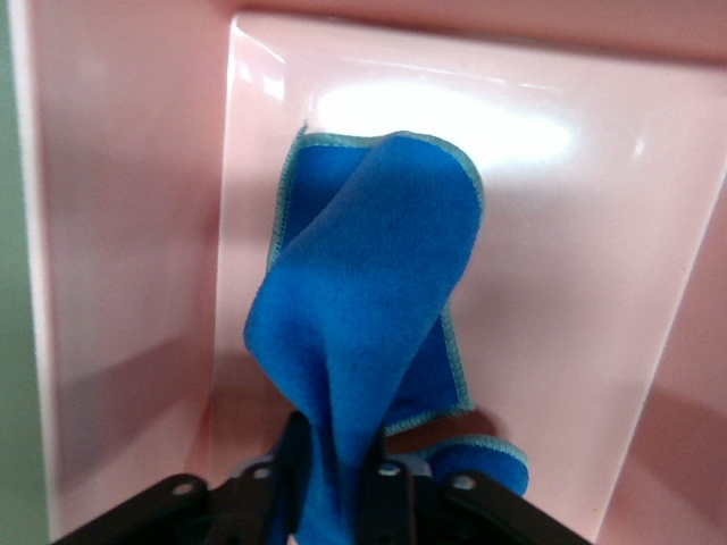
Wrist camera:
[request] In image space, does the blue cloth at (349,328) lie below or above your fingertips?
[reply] above
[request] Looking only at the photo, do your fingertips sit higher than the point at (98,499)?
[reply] yes
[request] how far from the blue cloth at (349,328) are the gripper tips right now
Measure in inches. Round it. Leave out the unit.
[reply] 2
